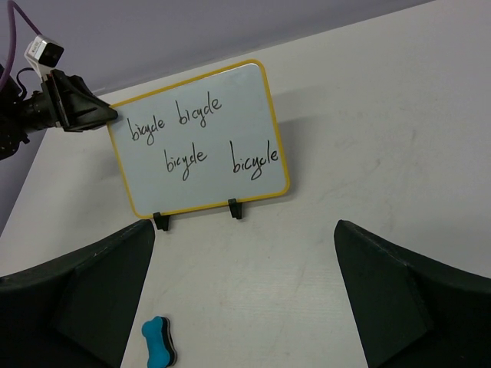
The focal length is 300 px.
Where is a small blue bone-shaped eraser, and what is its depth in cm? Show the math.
Position in the image: (156, 330)
Opposite edges: (147, 344), (172, 340)
Size in the image = sqrt((172 - 147)^2 + (344 - 340)^2) = 25 px
Actual size ≈ 3.5 cm
Distance = focal length * actual size / size in the image = 300 * 3.5 / 25 = 42.0 cm
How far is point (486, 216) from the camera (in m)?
0.38
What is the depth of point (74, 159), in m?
0.77
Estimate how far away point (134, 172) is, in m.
0.54
